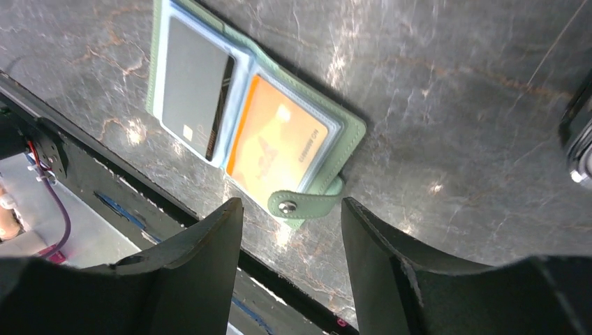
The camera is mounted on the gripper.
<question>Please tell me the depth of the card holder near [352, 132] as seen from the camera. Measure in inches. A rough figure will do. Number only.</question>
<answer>6</answer>
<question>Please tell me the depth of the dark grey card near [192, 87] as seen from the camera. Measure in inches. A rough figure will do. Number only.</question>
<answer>8</answer>
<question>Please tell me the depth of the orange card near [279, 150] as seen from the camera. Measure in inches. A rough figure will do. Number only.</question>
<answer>7</answer>
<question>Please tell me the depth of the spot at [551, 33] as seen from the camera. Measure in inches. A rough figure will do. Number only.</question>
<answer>4</answer>
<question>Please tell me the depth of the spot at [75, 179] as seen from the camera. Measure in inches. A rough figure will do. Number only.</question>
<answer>17</answer>
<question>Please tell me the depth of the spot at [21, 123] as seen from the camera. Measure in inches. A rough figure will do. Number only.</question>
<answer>16</answer>
